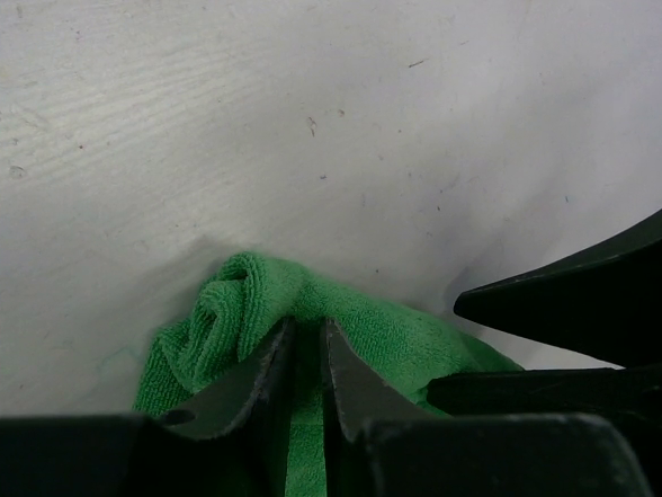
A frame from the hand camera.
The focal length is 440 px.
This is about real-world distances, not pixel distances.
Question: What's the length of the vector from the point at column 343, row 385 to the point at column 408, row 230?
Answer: 12 cm

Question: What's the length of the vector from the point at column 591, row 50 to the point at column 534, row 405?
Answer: 24 cm

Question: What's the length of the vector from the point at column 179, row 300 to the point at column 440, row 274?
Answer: 13 cm

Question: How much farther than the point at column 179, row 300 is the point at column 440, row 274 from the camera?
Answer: 7 cm

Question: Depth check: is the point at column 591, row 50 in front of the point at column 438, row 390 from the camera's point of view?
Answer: no

